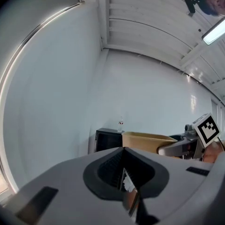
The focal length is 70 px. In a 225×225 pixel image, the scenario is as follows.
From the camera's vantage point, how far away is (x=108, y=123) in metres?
1.178

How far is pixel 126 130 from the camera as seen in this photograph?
3.789ft

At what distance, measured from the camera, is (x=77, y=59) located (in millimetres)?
702

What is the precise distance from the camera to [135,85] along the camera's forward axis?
1239mm

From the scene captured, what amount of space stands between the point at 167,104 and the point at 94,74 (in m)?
1.564

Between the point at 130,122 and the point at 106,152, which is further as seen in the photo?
the point at 130,122

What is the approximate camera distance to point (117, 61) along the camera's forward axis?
1.314 m

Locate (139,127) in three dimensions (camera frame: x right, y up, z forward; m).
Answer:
(0.464, -0.259, 1.152)

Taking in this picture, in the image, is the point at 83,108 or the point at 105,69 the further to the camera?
the point at 105,69

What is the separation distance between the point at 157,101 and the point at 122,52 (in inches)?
53.55

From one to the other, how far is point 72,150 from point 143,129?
1.168 meters

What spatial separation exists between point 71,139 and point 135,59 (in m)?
1.906

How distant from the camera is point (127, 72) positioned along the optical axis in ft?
4.184

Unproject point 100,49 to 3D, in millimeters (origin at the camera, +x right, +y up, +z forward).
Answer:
(-296, 1354, 1238)

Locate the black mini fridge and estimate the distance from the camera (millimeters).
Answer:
(108, 139), 866 millimeters

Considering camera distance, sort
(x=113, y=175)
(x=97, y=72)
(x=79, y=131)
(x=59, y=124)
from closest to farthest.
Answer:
(x=113, y=175), (x=59, y=124), (x=79, y=131), (x=97, y=72)

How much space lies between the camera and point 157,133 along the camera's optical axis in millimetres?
1124

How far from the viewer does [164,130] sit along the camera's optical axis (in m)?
1.124
